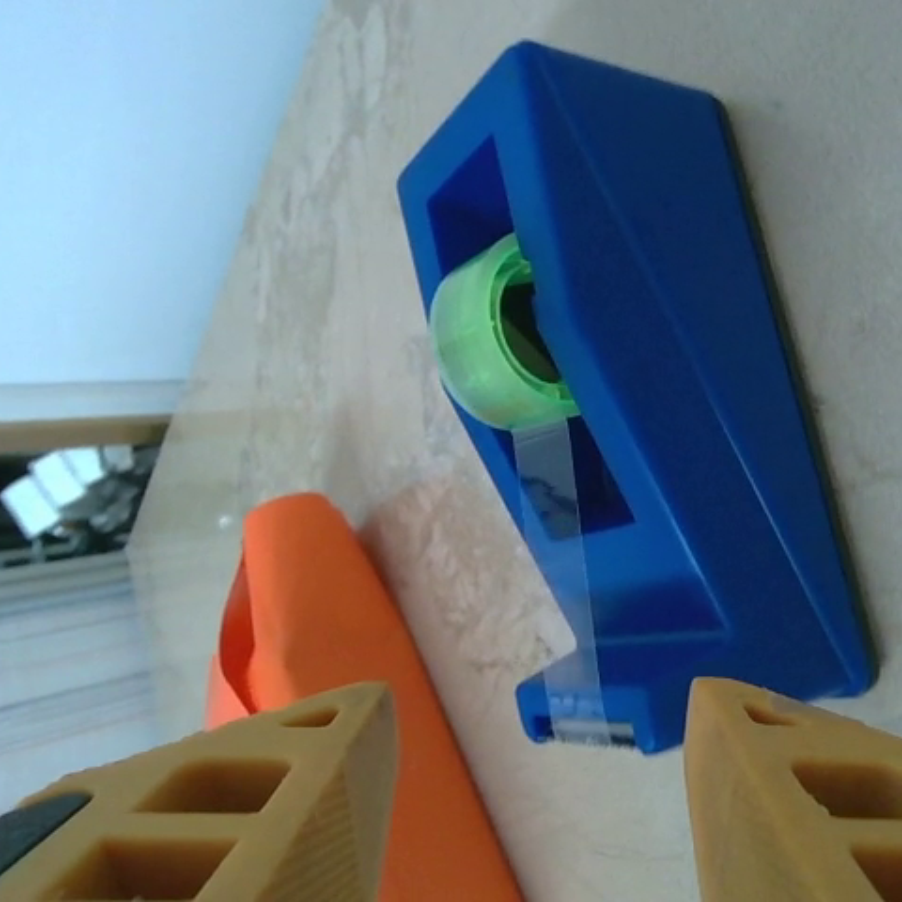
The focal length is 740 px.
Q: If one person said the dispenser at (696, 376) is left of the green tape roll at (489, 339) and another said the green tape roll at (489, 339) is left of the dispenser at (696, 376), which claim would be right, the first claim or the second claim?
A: The second claim
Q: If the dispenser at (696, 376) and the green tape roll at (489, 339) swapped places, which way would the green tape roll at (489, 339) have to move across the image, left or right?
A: Right
